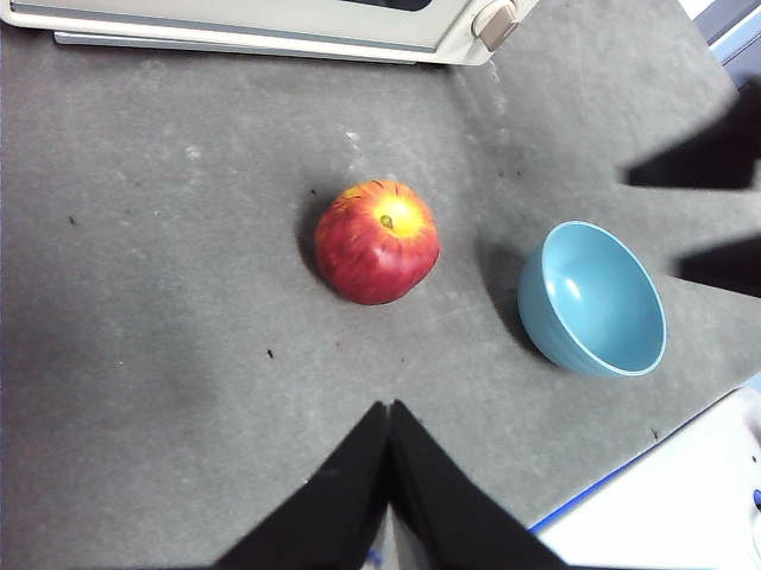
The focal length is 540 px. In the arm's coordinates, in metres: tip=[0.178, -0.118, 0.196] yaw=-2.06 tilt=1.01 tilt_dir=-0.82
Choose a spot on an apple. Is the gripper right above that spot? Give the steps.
Apple: at (376, 238)
Going straight down, the gripper lands at: (222, 533)
Gap right in the picture ≈ 0.049 m
Gap up in the picture ≈ 0.148 m
Picture right, in the arm's axes = (cos(yaw), sin(yaw)) = (cos(-2.06), sin(-2.06)) = (-0.470, -0.883)
Picture up, in the arm's axes = (-sin(yaw), cos(yaw)) = (0.883, -0.470)
Move = gap right × picture right + gap up × picture up = 0.049 × (-0.470, -0.883) + 0.148 × (0.883, -0.470) = (0.108, -0.113) m
Goal = tip + move = (0.178, -0.118) + (0.108, -0.113) = (0.286, -0.231) m
Distance to move = √(0.108² + (-0.113)²) = 0.156 m
Lined up (within 0.02 m)? 0.156 ≥ 0.02, so no
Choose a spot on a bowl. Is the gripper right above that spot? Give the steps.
Bowl: at (590, 309)
Going straight down, the gripper lands at: (222, 533)
Gap right in the picture ≈ 0.274 m
Gap up in the picture ≈ 0.187 m
Picture right, in the arm's axes = (cos(yaw), sin(yaw)) = (cos(-2.06), sin(-2.06)) = (-0.470, -0.883)
Picture up, in the arm's axes = (-sin(yaw), cos(yaw)) = (0.883, -0.470)
Move = gap right × picture right + gap up × picture up = 0.274 × (-0.470, -0.883) + 0.187 × (0.883, -0.470) = (0.036, -0.330) m
Goal = tip + move = (0.178, -0.118) + (0.036, -0.330) = (0.214, -0.448) m
Distance to move = √(0.036² + (-0.330)²) = 0.332 m
Lined up (within 0.02 m)? 0.332 ≥ 0.02, so no
